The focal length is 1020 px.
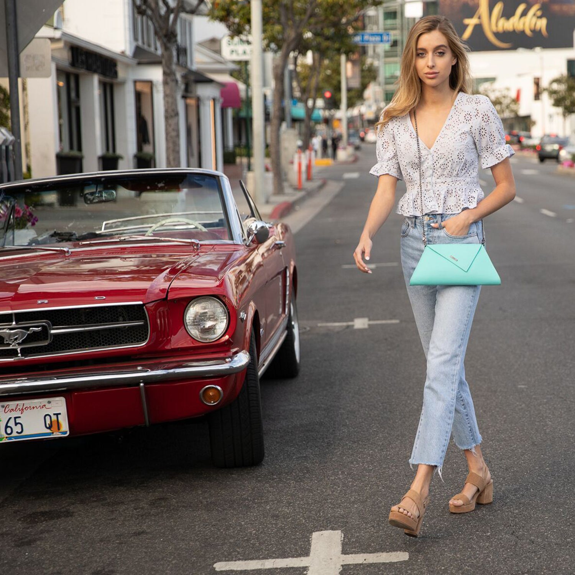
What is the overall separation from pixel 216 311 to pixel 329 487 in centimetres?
93

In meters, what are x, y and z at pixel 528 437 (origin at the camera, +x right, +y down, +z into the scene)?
(1.23, 0.77, 5.20)

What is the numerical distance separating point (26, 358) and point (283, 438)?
5.19ft

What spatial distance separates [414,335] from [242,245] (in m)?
3.10

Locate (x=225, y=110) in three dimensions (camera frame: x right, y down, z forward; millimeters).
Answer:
(-3256, -9247, 53062)

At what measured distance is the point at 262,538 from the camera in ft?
13.0

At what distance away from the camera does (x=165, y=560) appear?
3768mm

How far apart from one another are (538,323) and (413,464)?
15.7 feet

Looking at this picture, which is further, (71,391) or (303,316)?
(303,316)

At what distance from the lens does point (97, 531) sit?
13.5ft

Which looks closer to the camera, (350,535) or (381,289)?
(350,535)

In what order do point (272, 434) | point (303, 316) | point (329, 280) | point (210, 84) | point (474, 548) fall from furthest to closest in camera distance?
point (210, 84), point (329, 280), point (303, 316), point (272, 434), point (474, 548)

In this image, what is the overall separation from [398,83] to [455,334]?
1.07 m

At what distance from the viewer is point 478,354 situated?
7.41 m

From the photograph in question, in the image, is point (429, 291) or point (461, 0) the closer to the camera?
point (429, 291)

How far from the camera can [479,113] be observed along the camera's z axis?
13.0 feet

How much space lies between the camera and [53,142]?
2214cm

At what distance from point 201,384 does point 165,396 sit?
162 millimetres

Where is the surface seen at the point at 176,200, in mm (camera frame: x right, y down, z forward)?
(-650, -512, 5965)

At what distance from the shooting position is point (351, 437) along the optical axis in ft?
17.5

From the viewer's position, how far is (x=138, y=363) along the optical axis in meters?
4.35

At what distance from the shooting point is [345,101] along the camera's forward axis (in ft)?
209

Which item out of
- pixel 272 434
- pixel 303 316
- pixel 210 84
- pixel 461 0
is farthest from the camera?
pixel 461 0
